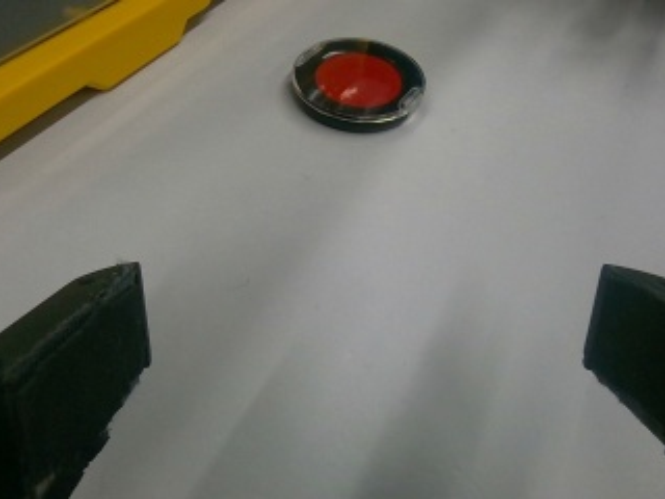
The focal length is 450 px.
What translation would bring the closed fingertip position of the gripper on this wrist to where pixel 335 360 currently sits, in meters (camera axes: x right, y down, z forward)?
(-0.008, 0.027, 0.024)

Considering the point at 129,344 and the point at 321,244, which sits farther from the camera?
the point at 321,244

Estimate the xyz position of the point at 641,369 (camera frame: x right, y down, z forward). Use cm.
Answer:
(5.3, 2.1, 7.8)

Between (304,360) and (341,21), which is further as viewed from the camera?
(341,21)

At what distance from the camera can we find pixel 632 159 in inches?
7.84

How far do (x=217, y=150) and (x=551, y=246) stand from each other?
0.136m

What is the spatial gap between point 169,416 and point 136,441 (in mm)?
10

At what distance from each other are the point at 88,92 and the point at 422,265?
16.7 centimetres

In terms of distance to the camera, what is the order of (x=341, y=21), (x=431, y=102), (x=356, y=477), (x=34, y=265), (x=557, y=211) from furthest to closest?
(x=341, y=21), (x=431, y=102), (x=557, y=211), (x=34, y=265), (x=356, y=477)

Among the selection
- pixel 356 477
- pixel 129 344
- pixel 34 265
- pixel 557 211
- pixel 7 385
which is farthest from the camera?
pixel 557 211

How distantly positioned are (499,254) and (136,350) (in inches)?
5.06

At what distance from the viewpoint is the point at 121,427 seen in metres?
0.121

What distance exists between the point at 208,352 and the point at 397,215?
8.4cm

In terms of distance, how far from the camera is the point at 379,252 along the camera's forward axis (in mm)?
161

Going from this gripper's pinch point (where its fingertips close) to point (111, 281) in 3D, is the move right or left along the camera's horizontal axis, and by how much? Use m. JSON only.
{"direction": "left", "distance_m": 0.047}

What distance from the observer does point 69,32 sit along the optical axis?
183 mm

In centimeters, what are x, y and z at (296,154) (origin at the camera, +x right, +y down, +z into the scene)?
(-1.5, -3.9, 18.6)

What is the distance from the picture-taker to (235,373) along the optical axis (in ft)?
0.434

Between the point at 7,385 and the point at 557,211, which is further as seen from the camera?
the point at 557,211

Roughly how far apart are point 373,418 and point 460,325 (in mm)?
42

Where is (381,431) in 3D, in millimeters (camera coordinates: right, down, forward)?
(14, 51, 126)

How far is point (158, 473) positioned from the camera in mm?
116

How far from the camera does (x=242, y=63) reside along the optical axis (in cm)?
22.1

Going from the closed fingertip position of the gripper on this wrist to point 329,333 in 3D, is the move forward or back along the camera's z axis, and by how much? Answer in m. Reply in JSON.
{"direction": "forward", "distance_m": 0.029}

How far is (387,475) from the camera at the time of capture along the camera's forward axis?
0.392 feet

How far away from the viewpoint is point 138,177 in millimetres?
173

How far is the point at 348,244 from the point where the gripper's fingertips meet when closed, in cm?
5.0
